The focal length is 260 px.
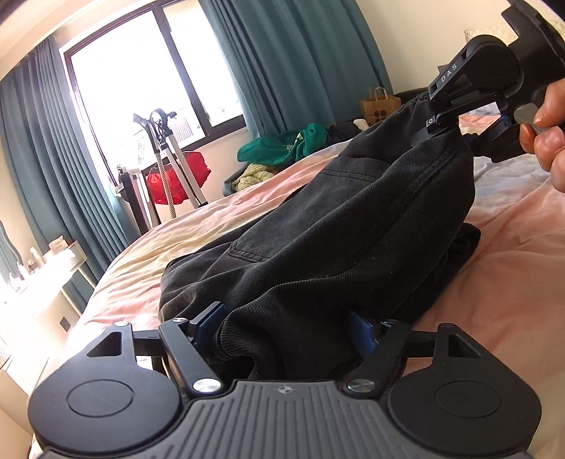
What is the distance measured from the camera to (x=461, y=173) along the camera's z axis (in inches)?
5.93

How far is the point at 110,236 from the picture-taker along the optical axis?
5.188 ft

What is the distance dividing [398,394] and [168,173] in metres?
1.45

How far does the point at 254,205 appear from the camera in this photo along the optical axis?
0.64 m

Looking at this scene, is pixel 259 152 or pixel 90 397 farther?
pixel 259 152

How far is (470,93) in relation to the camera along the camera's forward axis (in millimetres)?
147

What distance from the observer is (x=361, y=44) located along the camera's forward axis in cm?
169.6

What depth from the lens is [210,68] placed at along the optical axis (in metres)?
1.63

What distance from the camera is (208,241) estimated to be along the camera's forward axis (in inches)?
20.80

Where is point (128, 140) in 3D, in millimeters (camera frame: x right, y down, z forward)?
(-1251, -837, 1691)

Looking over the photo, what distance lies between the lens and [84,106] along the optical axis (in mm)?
1265

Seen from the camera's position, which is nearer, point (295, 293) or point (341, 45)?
point (295, 293)

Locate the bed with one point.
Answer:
(512, 230)

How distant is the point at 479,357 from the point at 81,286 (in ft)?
7.35

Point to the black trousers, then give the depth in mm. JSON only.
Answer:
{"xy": [353, 219], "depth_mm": 154}

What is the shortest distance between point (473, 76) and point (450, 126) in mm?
52

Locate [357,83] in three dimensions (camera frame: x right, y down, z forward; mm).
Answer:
(582, -1337, 1815)

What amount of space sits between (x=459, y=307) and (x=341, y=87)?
2.09 metres
